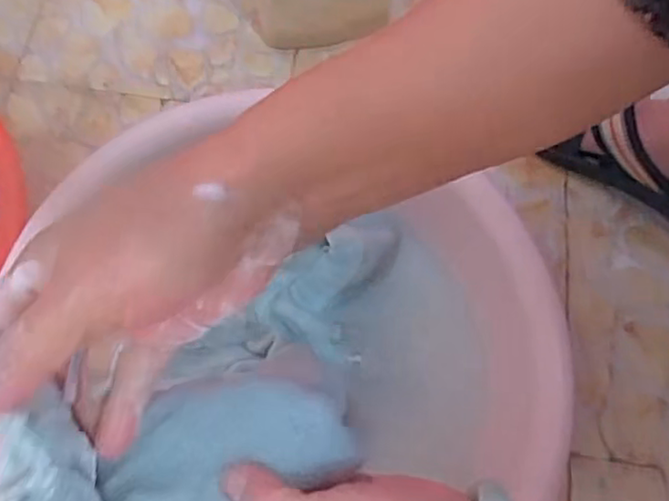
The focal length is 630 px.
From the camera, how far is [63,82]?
64.6 cm

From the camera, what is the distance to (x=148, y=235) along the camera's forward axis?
0.672 ft

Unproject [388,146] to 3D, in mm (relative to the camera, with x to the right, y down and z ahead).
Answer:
(20, -39, 231)

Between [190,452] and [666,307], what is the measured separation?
489 millimetres

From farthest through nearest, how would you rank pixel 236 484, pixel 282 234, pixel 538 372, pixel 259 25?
pixel 259 25, pixel 538 372, pixel 236 484, pixel 282 234

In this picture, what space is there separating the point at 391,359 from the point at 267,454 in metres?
0.21

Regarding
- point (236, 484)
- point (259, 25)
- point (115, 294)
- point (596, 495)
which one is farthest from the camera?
point (259, 25)

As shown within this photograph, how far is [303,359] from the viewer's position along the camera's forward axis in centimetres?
50.1

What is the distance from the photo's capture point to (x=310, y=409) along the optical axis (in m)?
0.32

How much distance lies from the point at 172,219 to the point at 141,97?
494 millimetres

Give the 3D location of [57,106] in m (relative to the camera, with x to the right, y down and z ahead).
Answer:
(-0.291, -0.151, 0.639)

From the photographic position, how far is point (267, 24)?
0.62 meters

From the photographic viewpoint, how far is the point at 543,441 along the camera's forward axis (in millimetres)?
466

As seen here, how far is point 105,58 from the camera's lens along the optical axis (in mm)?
649

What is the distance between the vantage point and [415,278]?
20.04 inches

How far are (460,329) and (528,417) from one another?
0.08 m

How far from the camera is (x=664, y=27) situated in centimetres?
22.9

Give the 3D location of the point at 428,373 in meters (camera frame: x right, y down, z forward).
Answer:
(0.072, 0.094, 0.498)

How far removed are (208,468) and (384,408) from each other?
0.714ft

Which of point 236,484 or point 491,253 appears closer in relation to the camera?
point 236,484

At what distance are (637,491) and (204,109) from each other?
1.578ft

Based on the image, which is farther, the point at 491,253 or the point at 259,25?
the point at 259,25

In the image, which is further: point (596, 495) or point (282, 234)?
point (596, 495)
